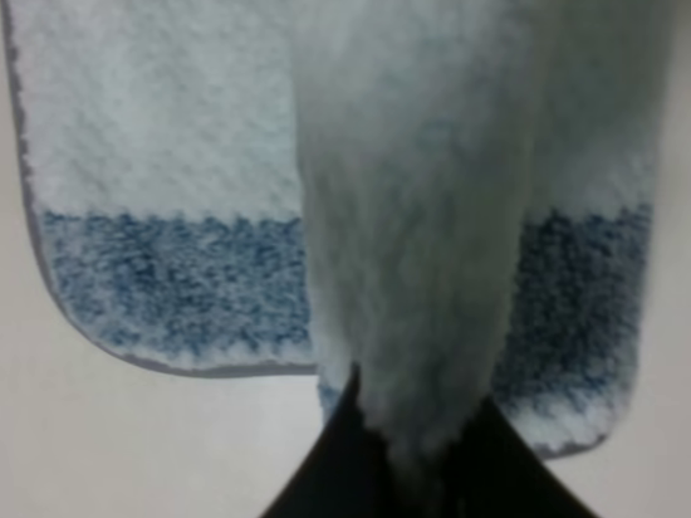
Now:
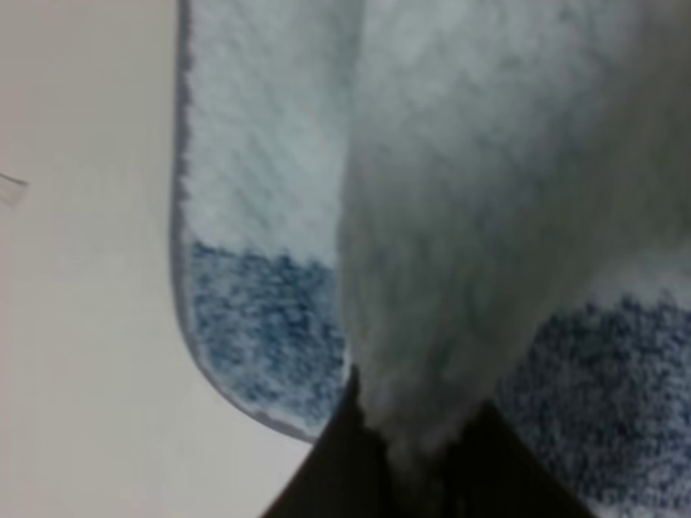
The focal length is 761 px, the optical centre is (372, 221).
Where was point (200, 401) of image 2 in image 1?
[80, 343]
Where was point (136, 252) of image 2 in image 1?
[2, 216]
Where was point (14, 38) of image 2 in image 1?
out of view
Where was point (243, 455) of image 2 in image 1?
[125, 386]
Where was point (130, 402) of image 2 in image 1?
[19, 352]
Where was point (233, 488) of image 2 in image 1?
[121, 416]
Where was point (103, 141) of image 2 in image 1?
out of view
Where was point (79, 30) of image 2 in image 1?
out of view
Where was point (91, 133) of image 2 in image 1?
out of view
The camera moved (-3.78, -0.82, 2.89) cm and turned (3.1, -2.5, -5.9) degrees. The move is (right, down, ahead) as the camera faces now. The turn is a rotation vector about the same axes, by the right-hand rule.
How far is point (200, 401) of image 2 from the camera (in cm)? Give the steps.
In image 1: (80, 343)
Lens distortion: small
With the camera's turn undone = (80, 343) rotated by (-3.1, 2.5, 5.9) degrees = (102, 354)
Shift in x = 102 - 200 = -98 px
Pixels from centre = 102 - 372 = -270 px
Depth = (focal length * move right - pixels from centre * move ahead) / shift = (761 * (-3.78) - (-270) * 2.89) / (-98) = (-2876.58 - (-780.3)) / (-98) = -2096.28 / (-98) = 21.4 cm
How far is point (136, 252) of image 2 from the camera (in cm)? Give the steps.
In image 1: (2, 216)
Lens distortion: small
With the camera's turn undone = (2, 216) rotated by (-3.1, 2.5, 5.9) degrees = (43, 221)
Shift in x = 43 - 136 = -93 px
Pixels from centre = 43 - 372 = -329 px
Depth = (focal length * move right - pixels from centre * move ahead) / shift = (761 * (-3.78) - (-329) * 2.89) / (-93) = (-2876.58 - (-950.81)) / (-93) = -1925.77 / (-93) = 20.7 cm
